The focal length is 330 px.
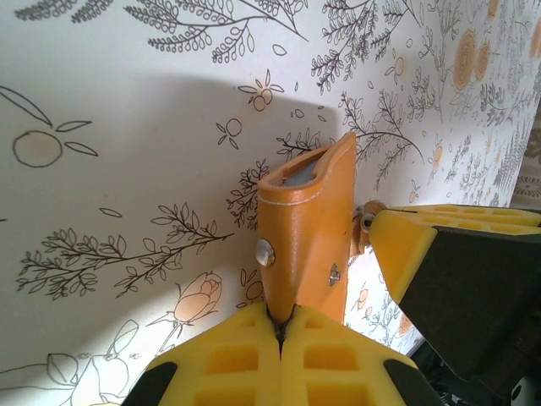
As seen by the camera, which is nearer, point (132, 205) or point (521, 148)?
point (132, 205)

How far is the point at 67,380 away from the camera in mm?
86

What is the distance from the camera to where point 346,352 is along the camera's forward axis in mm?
69

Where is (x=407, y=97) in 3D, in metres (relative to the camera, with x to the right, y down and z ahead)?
(0.074, -0.059, 0.181)

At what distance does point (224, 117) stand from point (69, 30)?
0.143ft

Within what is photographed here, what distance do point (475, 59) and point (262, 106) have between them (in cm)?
21.7

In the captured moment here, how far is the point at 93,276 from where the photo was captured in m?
0.08

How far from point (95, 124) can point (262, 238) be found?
4.7cm

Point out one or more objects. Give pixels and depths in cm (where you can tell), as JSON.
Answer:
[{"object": "card holder", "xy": [304, 245], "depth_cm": 8.1}, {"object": "grey card", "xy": [302, 175]}, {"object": "silver snap", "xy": [266, 250], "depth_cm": 7.7}]

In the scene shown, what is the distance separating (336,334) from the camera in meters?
0.07

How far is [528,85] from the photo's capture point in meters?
0.39

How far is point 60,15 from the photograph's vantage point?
0.07 meters

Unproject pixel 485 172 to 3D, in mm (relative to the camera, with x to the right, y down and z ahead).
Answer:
(227, -34, 349)

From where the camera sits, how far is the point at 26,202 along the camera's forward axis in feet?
0.23

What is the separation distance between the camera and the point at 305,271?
0.09 meters

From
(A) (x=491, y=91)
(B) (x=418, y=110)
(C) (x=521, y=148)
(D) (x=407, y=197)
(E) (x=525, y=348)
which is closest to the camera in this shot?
(E) (x=525, y=348)

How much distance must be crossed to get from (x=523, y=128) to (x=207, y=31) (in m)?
0.50

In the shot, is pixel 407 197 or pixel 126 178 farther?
pixel 407 197
